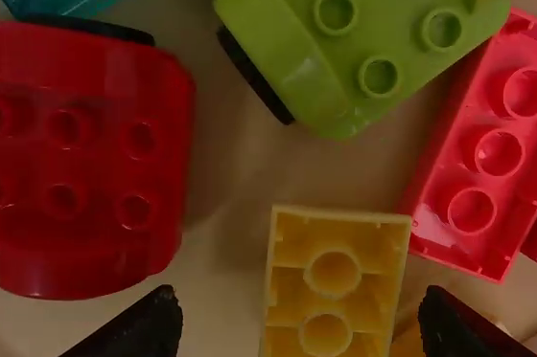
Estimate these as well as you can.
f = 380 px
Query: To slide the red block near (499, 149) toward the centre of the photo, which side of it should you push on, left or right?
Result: Right
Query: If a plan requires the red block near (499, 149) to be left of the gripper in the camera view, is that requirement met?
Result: No
